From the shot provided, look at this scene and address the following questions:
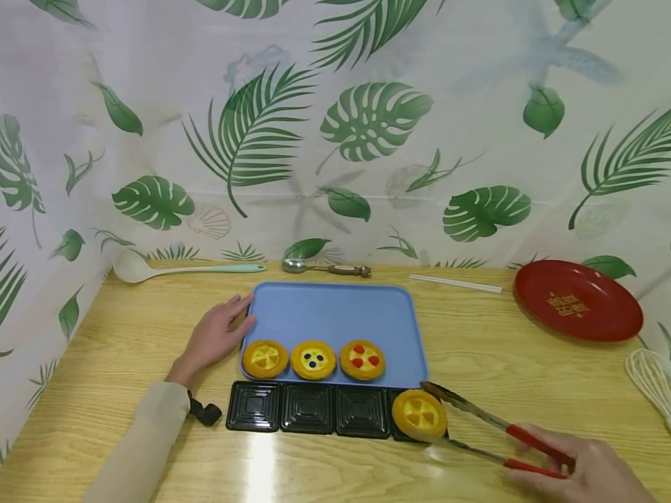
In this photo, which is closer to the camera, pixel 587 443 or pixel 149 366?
pixel 587 443

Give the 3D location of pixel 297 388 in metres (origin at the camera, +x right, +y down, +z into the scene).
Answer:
(-0.060, 0.238, 0.567)

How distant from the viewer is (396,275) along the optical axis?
2.536 feet

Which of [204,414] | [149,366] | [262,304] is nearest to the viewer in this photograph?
[204,414]

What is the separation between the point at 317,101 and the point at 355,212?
23.5 cm

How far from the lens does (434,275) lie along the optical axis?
77.8cm

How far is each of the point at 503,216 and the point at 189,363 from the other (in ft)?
1.980

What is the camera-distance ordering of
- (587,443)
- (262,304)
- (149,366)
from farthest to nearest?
(262,304), (149,366), (587,443)

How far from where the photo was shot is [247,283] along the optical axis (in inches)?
28.17

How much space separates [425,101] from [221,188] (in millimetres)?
347

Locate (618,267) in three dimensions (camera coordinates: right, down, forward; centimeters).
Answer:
(51.8, 3.2, 75.9)

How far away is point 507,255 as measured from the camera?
780 mm

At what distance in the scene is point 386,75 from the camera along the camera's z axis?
47.4 cm

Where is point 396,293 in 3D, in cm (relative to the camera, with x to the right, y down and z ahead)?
(11.4, 8.9, 72.0)

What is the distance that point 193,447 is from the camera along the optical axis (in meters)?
0.499

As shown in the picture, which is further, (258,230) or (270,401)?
(258,230)

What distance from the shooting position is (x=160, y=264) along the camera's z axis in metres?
0.750

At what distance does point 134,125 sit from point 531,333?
2.470 ft

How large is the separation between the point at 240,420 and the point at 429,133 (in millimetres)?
547

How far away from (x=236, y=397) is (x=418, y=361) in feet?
0.982

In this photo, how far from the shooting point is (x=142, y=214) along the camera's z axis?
649 millimetres

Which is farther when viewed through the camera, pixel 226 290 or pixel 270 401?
pixel 226 290

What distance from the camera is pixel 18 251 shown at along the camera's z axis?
40.0 centimetres
